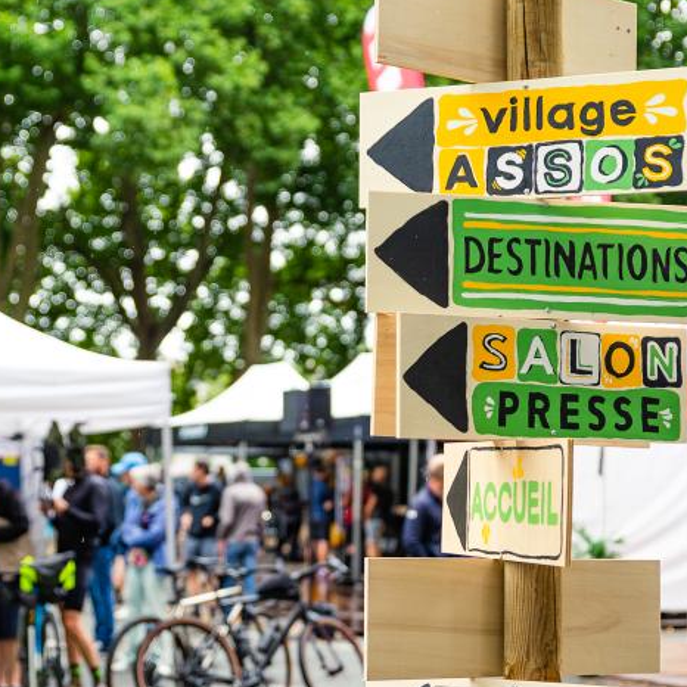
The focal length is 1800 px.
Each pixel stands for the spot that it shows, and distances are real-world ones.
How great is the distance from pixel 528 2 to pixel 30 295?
2619cm

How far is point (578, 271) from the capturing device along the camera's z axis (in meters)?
3.86

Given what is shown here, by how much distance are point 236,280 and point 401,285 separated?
35.9 metres

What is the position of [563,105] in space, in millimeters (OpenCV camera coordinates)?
(476, -514, 3895)

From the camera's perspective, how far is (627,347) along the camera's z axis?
3875 mm

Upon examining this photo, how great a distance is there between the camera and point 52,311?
3757 centimetres

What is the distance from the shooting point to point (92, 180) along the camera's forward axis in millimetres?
34975

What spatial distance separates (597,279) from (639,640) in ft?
2.61

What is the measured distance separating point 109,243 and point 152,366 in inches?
923

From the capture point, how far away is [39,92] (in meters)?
27.3

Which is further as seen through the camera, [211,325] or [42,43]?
[211,325]

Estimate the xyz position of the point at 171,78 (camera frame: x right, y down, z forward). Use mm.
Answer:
(-2596, -3998, 27237)

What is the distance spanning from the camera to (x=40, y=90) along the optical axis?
27.4 m

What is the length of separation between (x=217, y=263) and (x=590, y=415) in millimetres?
35640

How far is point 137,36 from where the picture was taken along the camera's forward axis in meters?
27.9

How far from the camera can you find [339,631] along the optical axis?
471 inches

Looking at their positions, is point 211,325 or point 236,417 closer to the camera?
point 236,417

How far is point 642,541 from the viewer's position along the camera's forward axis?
19.5 meters

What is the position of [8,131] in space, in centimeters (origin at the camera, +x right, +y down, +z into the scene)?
(-530, -334, 2844)

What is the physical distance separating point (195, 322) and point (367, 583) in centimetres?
3599

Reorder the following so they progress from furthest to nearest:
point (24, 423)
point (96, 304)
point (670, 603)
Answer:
point (96, 304) → point (670, 603) → point (24, 423)

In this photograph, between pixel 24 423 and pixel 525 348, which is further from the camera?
pixel 24 423

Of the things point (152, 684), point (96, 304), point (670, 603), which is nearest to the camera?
point (152, 684)
